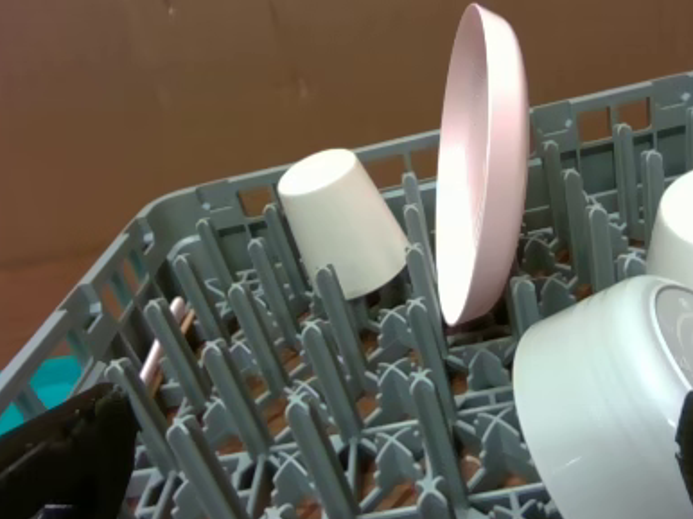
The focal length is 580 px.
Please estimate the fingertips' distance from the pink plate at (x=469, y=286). 19 centimetres
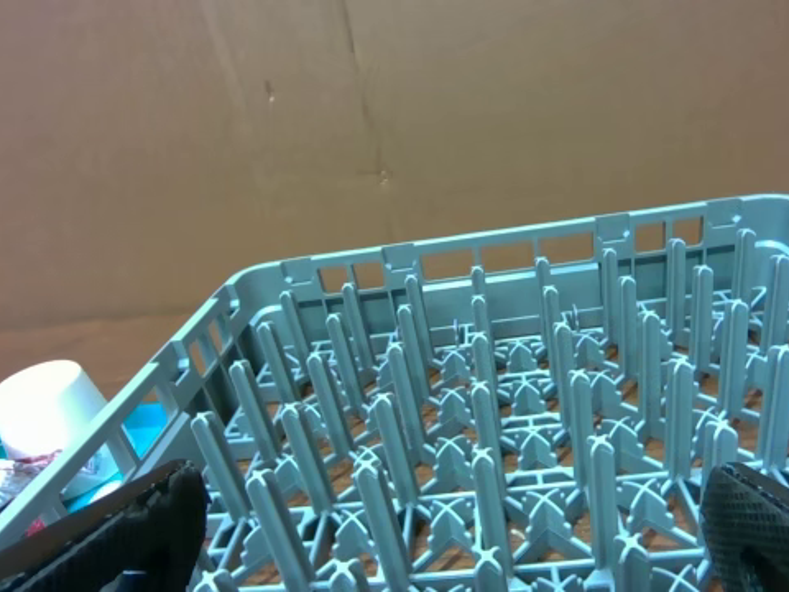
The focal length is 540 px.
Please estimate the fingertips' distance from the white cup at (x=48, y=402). 40 centimetres
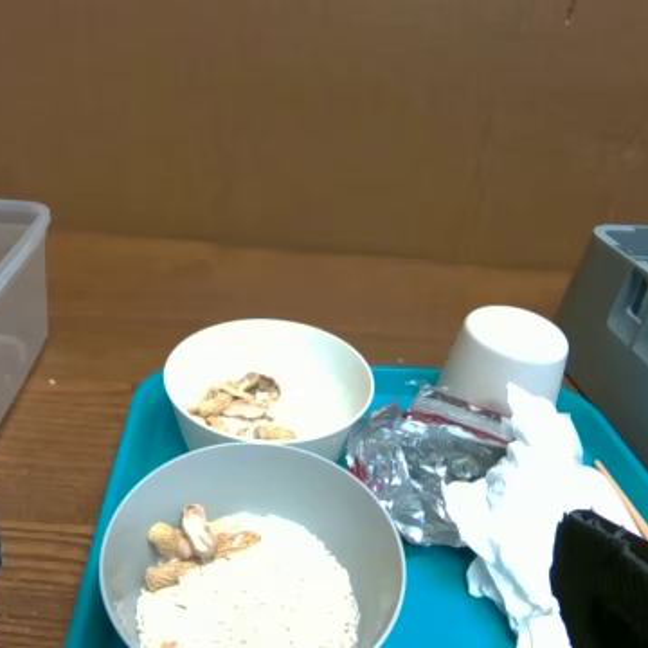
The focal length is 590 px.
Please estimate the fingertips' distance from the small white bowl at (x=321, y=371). 29 centimetres
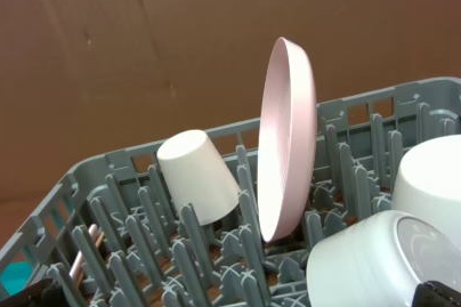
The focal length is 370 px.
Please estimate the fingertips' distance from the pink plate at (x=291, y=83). 20 centimetres
